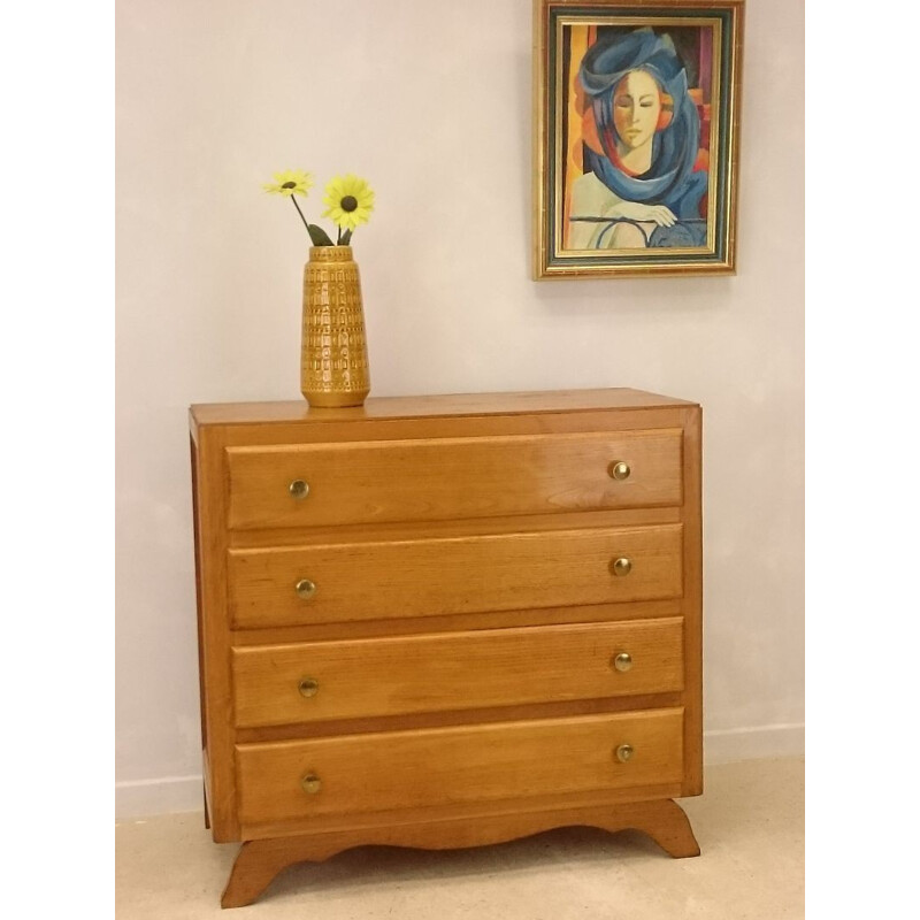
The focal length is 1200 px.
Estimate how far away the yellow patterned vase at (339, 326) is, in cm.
259.4
